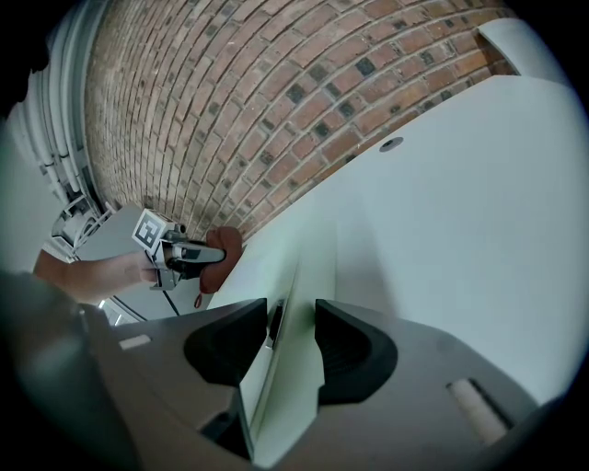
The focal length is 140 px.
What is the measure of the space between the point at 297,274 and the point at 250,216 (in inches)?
20.11

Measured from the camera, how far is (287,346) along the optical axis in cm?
8.3

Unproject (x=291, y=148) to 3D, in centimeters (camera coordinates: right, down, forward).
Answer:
(-0.5, -24.6, 36.8)

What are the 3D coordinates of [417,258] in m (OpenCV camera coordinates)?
(0.109, 0.023, 0.097)

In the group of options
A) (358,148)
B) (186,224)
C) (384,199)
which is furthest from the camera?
(186,224)

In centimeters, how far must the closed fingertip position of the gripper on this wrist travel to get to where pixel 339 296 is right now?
6.5

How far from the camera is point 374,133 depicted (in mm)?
294

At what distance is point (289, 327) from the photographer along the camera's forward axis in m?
0.09

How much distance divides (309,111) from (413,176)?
302 millimetres

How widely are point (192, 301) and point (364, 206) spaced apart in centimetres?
95.8

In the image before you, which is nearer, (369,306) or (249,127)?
(369,306)

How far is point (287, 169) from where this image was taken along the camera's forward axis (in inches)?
16.34

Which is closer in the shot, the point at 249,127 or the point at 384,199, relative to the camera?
the point at 384,199

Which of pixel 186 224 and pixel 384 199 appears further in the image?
pixel 186 224

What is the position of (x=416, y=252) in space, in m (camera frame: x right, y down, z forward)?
(0.112, 0.018, 0.101)

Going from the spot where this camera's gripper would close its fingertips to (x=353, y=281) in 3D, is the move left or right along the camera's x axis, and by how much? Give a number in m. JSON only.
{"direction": "right", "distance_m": 0.071}

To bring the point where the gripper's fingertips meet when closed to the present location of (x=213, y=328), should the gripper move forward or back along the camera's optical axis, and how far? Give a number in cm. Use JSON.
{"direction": "back", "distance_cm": 5.7}

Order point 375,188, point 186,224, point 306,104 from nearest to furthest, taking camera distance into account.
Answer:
point 375,188
point 306,104
point 186,224

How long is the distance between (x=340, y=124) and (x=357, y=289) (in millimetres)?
386

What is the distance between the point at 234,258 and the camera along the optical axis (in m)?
0.28

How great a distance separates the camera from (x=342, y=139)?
324 millimetres

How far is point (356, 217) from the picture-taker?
0.20 m

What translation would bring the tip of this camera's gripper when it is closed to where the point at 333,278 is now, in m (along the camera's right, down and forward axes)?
(0.052, -0.002, 0.042)

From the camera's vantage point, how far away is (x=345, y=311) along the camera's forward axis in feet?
0.24

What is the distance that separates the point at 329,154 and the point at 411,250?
35.1 centimetres

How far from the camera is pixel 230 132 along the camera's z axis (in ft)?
1.17

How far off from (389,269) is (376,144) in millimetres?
332
